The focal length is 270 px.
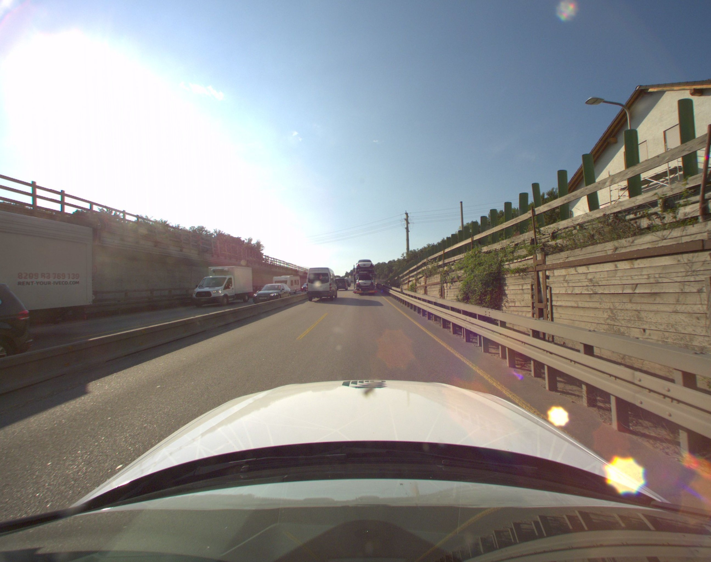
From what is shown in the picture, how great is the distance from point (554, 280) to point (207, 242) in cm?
2872

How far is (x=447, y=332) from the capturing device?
26.0 feet

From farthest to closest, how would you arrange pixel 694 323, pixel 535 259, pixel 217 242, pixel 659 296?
pixel 217 242
pixel 535 259
pixel 659 296
pixel 694 323

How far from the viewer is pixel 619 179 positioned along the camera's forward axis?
13.5 ft

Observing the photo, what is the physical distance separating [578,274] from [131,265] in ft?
80.1

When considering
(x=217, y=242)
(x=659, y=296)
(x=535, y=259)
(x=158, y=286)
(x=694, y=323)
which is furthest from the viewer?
(x=217, y=242)

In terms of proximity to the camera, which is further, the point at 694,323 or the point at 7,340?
the point at 7,340

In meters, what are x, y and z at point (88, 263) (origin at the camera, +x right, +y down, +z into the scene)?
(-8.97, -0.53, 8.77)

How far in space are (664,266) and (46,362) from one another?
901 centimetres

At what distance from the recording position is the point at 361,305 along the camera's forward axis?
16802 millimetres

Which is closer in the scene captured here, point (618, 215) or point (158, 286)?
point (618, 215)

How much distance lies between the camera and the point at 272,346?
21.3 feet

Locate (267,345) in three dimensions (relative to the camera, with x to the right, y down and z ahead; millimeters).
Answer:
(-2272, 1594, 6533)

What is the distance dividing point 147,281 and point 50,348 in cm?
1928

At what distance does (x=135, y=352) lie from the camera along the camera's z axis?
5.90 metres

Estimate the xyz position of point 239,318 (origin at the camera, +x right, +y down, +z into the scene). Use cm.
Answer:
(-493, 158, 1082)

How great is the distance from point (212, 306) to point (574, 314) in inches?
765

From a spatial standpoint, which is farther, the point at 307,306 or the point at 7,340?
the point at 307,306

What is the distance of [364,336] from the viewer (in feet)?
24.7

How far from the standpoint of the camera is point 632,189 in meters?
4.24

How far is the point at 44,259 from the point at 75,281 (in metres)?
1.03

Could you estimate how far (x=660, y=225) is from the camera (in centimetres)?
345

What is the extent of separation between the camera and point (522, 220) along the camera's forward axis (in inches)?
255
